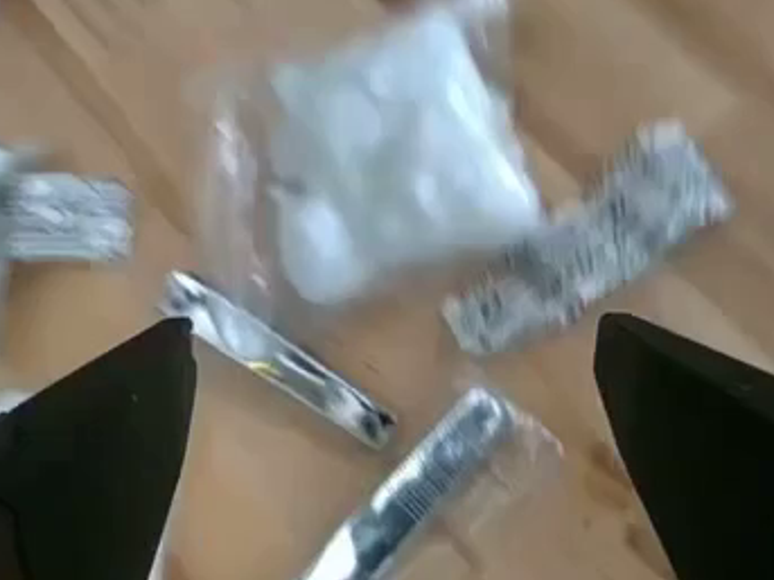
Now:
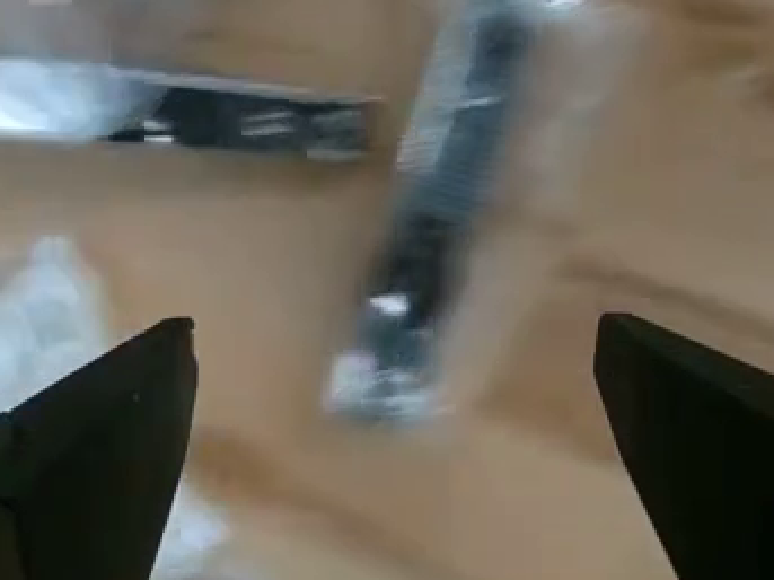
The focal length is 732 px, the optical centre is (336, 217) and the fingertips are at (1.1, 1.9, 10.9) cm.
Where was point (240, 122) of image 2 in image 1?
[323, 394]
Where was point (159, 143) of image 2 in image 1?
[272, 382]
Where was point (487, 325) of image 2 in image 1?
out of view
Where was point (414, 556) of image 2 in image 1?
out of view
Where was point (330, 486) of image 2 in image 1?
out of view
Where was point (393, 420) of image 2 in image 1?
out of view
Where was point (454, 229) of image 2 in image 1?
[413, 523]
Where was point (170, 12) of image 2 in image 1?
[316, 317]
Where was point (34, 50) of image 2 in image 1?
[238, 300]
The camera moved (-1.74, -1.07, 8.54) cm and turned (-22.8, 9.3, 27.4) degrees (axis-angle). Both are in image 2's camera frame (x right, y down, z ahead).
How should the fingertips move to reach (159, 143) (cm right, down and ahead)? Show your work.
In image 1: (272, 382)
Lens distortion: small, but the shift is too small to rely on once the turn is undone
Estimated depth ~ 13.0 cm
Right of the camera = (x - centre x) * depth / focal length = (159 - 336) * 13.0 / 732 = -3.1 cm
Down from the camera = (y - centre y) * depth / focal length = (143 - 217) * 13.0 / 732 = -1.3 cm
Offset = (right, down, depth) - fingertips = (-3.1, -1.3, 13.0) - (1.1, 1.9, 10.9) = (-4.2, -3.2, 2.1) cm
Between the fingers? no
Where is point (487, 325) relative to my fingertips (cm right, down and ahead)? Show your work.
In image 1: out of view, so can't triangulate
Estimated depth ~ 14.1 cm
Right of the camera = (x - centre x) * depth / focal length = (487 - 336) * 14.1 / 732 = 2.9 cm
Down from the camera = (y - centre y) * depth / focal length = (325 - 217) * 14.1 / 732 = 2.1 cm
Offset = (right, down, depth) - fingertips = (2.9, 2.1, 14.1) - (1.1, 1.9, 10.9) = (1.8, 0.2, 3.2) cm
Between the fingers? no
